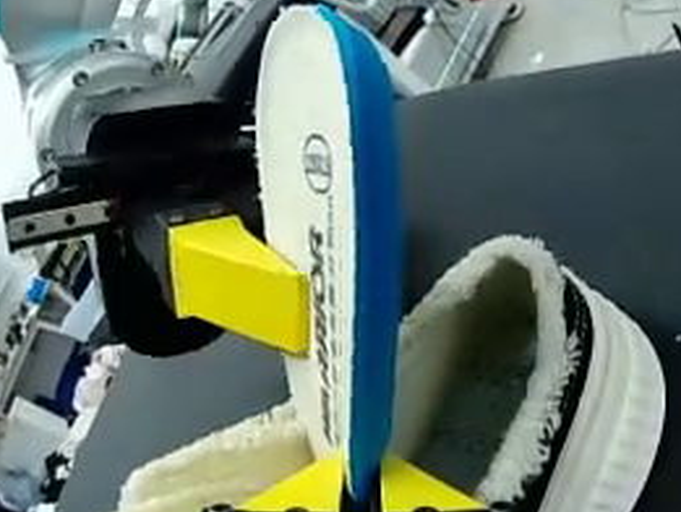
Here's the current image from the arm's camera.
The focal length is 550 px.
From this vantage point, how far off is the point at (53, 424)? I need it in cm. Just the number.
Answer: 331.3
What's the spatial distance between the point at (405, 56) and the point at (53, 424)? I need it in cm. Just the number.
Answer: 327.4
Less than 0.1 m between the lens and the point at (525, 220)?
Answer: Nope
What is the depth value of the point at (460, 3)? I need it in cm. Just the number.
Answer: 175.7
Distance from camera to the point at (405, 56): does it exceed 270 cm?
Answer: Nope
